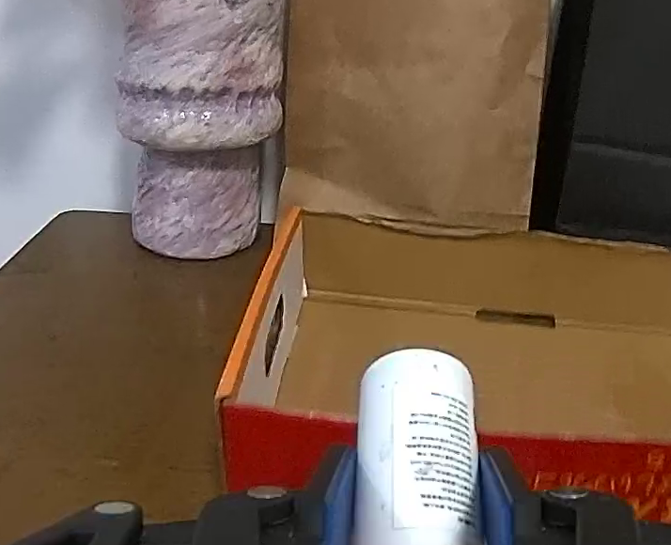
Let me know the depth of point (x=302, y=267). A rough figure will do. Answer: About 0.50 metres.
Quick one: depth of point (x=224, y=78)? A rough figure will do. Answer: About 0.49 metres.
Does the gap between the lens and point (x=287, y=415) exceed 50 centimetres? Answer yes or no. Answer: No.
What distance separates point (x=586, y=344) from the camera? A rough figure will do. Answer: About 0.47 metres.
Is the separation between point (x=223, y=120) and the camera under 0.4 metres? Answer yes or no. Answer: No.
